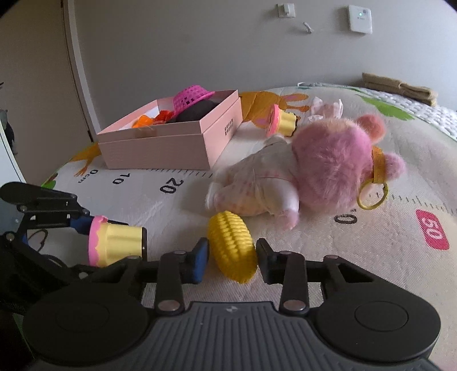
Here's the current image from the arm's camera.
Query: Measuring how far the yellow toy corn is from the yellow toy cup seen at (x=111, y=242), with the tape's end hooked on the yellow toy cup, which way does the tape run across the photo: right or left?
Result: right
Query: If the arm swaps the places of the yellow toy corn and the yellow toy cup, which way does the yellow toy corn travel in the image, right or left?
Result: left
